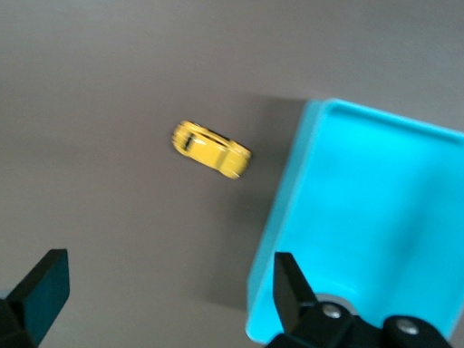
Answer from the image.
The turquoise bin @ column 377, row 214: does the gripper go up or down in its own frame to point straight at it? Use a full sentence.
In the gripper frame, pointing straight at the turquoise bin @ column 377, row 214 requires the gripper to move down.
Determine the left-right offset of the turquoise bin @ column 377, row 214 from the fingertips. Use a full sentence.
The left-right offset of the turquoise bin @ column 377, row 214 with respect to the end effector is 27.7 cm to the right.
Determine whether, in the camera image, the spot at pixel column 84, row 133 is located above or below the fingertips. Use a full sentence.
The spot at pixel column 84, row 133 appears above the fingertips in the camera image.
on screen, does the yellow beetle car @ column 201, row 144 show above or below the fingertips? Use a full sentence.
In the photo, the yellow beetle car @ column 201, row 144 is above the fingertips.
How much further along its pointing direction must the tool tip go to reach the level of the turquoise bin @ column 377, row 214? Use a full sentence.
Only counting the approach direction, the turquoise bin @ column 377, row 214 is forward of the fingertip plane by 33.3 cm.
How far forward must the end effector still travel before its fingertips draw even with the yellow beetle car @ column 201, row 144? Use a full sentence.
The fingertips would draw even with the yellow beetle car @ column 201, row 144 after a forward move of 31.1 cm.
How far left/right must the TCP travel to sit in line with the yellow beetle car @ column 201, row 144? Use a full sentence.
The side-to-side move that centers the gripper on the yellow beetle car @ column 201, row 144 is 2.0 cm to the right.
